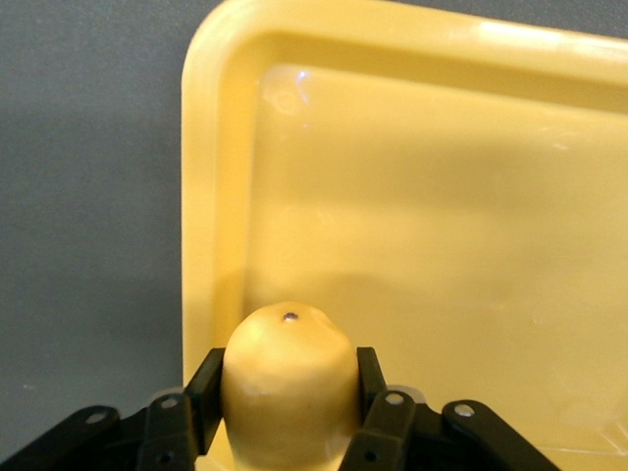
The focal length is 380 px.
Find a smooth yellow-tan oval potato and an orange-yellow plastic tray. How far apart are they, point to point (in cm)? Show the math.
Smooth yellow-tan oval potato: pixel (288, 383), depth ≈ 12.4 cm
Orange-yellow plastic tray: pixel (408, 171), depth ≈ 18.1 cm
Offset across the image ≈ 9.6 cm
Depth offset = 18.1 - 12.4 = 5.7 cm
Total distance = sqrt(offset across the image^2 + depth offset^2) = sqrt(9.6^2 + 5.7^2) = 11.2 cm
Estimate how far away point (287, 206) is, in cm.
18.6
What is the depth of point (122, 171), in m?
0.184
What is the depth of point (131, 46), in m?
0.163
